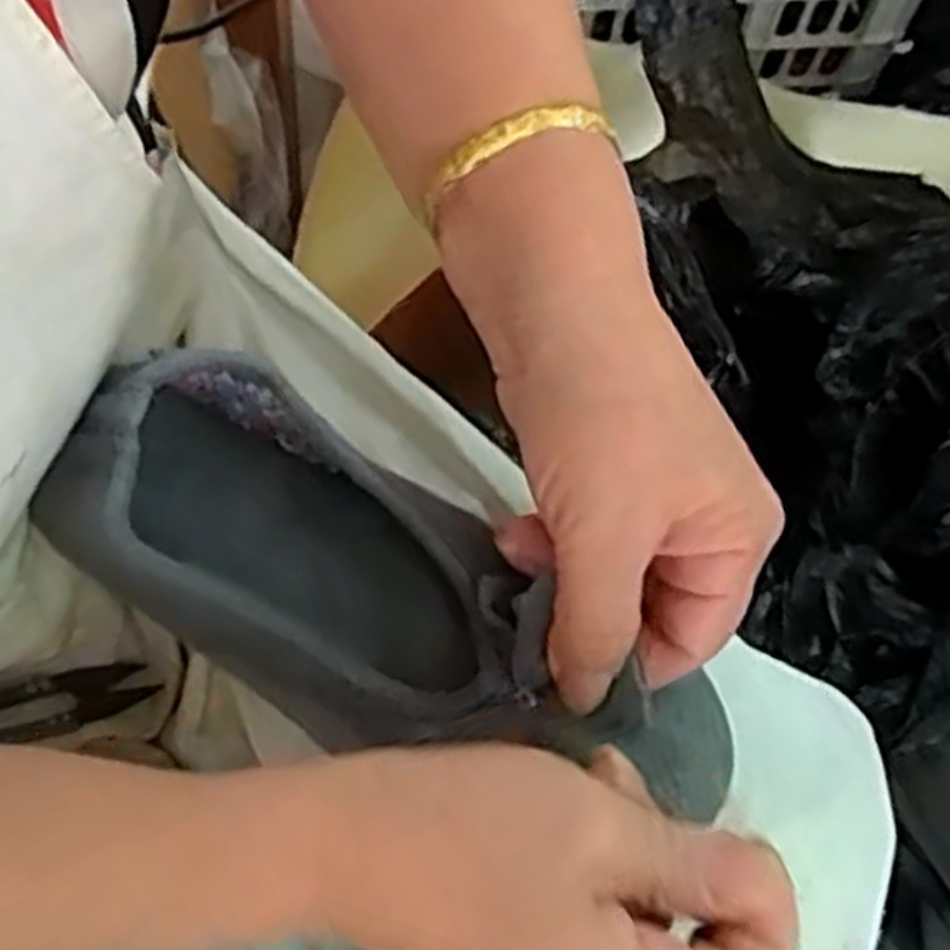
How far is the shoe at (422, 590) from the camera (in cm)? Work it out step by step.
Edges: (95, 391), (710, 824)
Actual size parallel to the image plane ≈ 22.6 cm
Size in the image = √((710 - 95)² + (824 - 391)²) = 752 px
Focal length ≈ 1110 px
Depth = focal length × actual size / size in the image = 1110 × 22.6 / 752 = 33.4 cm
